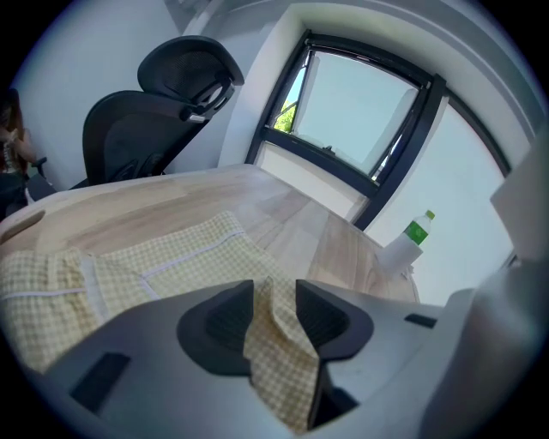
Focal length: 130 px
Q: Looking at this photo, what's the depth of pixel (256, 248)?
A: Approximately 17.1 cm.
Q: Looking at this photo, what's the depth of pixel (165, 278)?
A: Approximately 9.3 cm.
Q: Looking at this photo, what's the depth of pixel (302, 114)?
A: Approximately 88.2 cm.
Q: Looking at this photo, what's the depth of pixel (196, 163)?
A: Approximately 81.4 cm.
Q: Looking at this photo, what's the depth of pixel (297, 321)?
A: Approximately 10.9 cm.
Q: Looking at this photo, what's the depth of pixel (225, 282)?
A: Approximately 11.7 cm.
